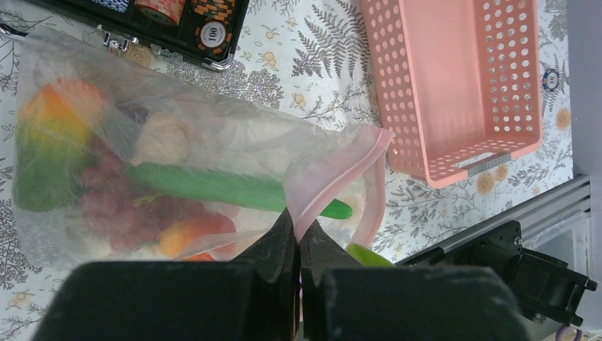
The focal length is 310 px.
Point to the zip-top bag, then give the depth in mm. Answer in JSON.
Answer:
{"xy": [177, 142], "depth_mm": 305}

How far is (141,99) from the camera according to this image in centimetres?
29.7

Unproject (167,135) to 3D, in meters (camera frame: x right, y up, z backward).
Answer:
(-0.133, 0.038, -0.301)

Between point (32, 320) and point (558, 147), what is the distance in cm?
82.0

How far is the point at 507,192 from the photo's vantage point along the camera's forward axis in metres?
0.533

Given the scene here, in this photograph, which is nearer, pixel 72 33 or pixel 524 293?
pixel 72 33

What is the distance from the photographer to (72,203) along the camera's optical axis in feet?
0.960

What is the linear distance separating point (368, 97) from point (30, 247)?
41.2 centimetres

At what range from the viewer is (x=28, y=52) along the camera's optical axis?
273mm

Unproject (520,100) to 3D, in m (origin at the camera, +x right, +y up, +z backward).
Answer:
(0.309, 0.104, -0.429)

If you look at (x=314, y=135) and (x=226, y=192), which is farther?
(x=314, y=135)

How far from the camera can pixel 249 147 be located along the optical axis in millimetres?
331

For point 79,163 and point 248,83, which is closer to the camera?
point 79,163

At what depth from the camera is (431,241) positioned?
483mm

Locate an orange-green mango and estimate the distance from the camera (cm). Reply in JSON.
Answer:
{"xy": [50, 135], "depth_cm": 27.9}

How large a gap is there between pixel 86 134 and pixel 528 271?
0.552 m

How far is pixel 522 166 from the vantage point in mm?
537

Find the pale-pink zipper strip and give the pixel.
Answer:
(376, 192)

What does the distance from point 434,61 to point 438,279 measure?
1.555 feet

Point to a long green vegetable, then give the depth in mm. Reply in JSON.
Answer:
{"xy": [213, 186], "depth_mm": 313}

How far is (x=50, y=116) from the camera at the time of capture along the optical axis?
10.89 inches
